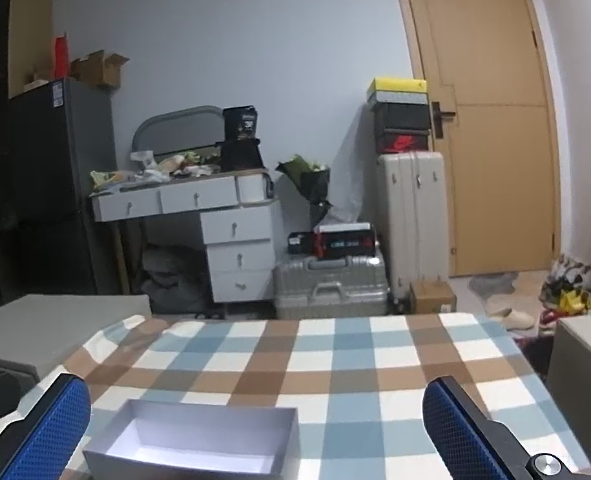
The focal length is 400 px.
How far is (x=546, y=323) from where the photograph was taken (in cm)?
120.5

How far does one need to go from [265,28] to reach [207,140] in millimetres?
766

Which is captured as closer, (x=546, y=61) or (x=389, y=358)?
(x=389, y=358)

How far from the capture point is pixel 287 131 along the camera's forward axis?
223.3cm

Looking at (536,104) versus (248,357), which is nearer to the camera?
(248,357)

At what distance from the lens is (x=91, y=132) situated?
2.068m

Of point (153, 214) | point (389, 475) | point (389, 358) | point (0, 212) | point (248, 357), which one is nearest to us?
point (389, 475)

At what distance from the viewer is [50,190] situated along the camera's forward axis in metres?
1.923

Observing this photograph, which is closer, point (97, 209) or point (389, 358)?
point (389, 358)

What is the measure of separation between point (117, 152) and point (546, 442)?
259.3 centimetres

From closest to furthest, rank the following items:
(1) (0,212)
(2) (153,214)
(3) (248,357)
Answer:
(3) (248,357), (2) (153,214), (1) (0,212)

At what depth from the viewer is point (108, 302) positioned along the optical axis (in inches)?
31.32

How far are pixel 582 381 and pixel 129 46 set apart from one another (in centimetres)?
273.7

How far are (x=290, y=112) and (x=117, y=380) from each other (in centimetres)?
194.1

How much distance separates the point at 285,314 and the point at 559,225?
1828 millimetres

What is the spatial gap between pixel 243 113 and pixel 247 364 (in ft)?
4.878

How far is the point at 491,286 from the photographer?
2.037m

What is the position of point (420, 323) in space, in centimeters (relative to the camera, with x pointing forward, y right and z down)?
(66.3, 22.1, 14.2)

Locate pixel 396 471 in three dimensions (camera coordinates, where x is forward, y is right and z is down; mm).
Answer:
(322, 100, 216)

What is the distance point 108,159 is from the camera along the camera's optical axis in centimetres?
225.3

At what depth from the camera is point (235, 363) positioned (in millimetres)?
585

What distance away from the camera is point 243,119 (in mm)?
1833

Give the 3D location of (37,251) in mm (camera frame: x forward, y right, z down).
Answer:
(2023, -1532, 52)
